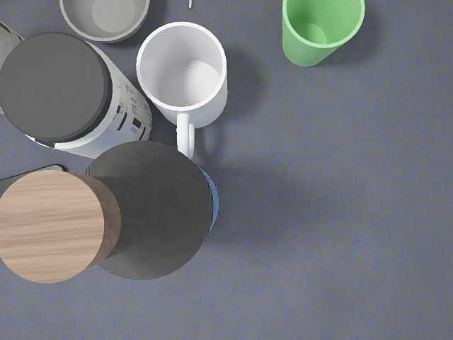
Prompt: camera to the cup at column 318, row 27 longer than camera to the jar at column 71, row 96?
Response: yes

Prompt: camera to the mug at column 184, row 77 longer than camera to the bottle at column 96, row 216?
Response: yes

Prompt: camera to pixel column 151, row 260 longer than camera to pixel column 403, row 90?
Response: no

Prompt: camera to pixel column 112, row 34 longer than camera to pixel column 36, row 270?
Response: yes

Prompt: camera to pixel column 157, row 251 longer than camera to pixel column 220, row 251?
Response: no

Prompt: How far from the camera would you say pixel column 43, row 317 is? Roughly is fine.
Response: That's 40 cm.

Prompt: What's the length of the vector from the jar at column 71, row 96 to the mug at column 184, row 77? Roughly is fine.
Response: Straight line: 16 cm.

